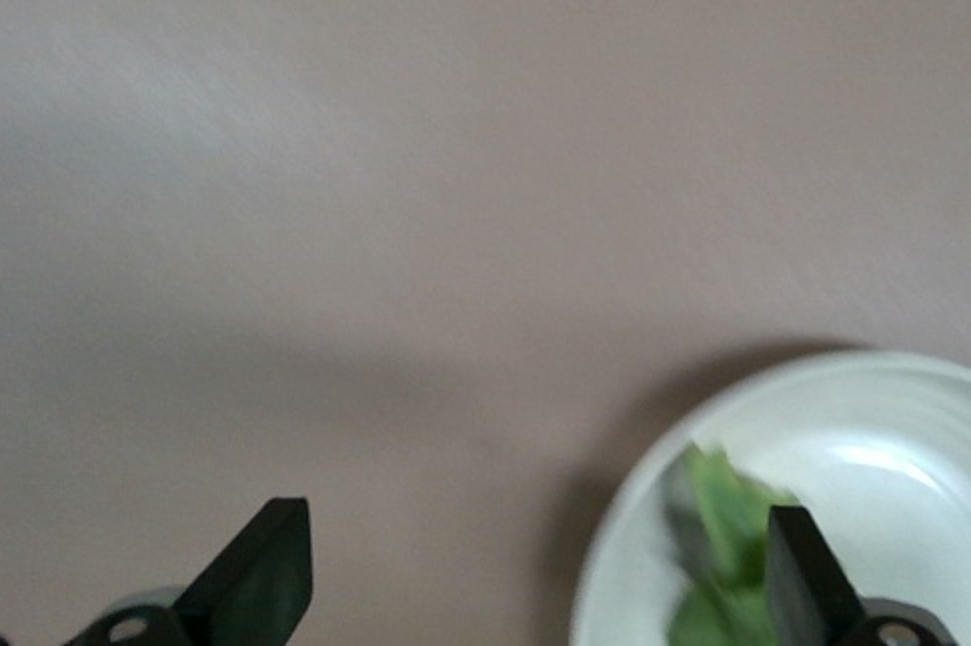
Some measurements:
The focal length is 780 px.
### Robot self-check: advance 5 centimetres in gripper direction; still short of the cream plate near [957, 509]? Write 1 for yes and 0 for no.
1

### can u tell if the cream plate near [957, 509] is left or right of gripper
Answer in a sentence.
Horizontally, the cream plate near [957, 509] is offset from the gripper to the right.

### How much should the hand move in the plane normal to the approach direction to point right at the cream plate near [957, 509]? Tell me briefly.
The gripper should go 14.4 centimetres right and 4.2 centimetres down.

